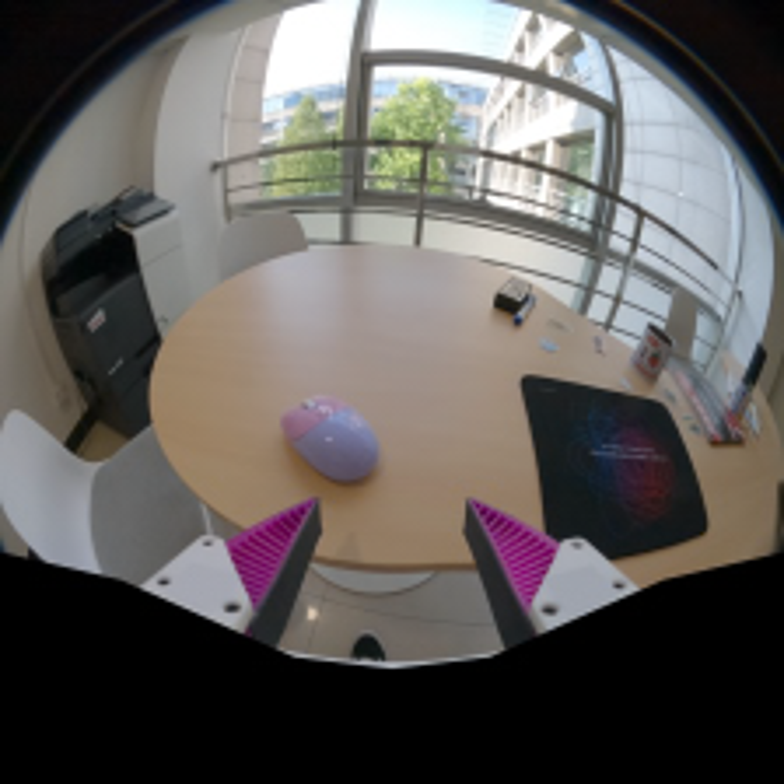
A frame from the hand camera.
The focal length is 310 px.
Judging by the image, how wide do you think the mouse is? -> 5.7 cm.
Work out how far the mouse seen at (334, 439) is from the railing seen at (568, 215). -> 179.2 cm.
How far is the mouse from where the picture was taken? -> 24.4 cm.
